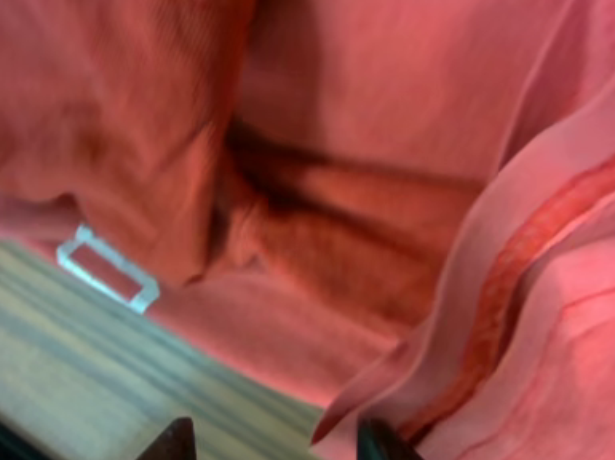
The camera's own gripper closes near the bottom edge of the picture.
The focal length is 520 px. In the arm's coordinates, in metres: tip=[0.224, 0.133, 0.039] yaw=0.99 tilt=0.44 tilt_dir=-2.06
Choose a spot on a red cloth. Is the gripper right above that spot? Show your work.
Red cloth: pixel (337, 138)
Spot straight below the gripper: (354, 338)
Offset right in the picture ≈ -0.009 m
Offset up in the picture ≈ 0.046 m
Picture right, in the arm's axes = (cos(yaw), sin(yaw)) = (cos(0.99), sin(0.99)) = (0.549, 0.836)
Picture up, in the arm's axes = (-sin(yaw), cos(yaw)) = (-0.836, 0.549)
Move = offset right * picture right + offset up * picture up = -0.009 * (0.549, 0.836) + 0.046 * (-0.836, 0.549) = (-0.043, 0.018) m
New position = tip + move = (0.224, 0.133) + (-0.043, 0.018) = (0.181, 0.151) m
Distance to move = sqrt((-0.043)^2 + 0.018^2) = 0.047 m
Lined up (within 0.02 m)? 0.047 >= 0.02, so no
